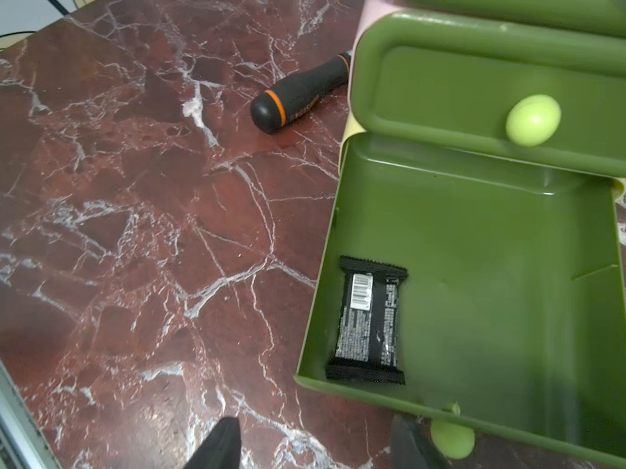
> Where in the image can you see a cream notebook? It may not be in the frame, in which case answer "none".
none
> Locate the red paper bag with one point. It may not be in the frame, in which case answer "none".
none
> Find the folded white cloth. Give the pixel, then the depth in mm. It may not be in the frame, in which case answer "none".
none
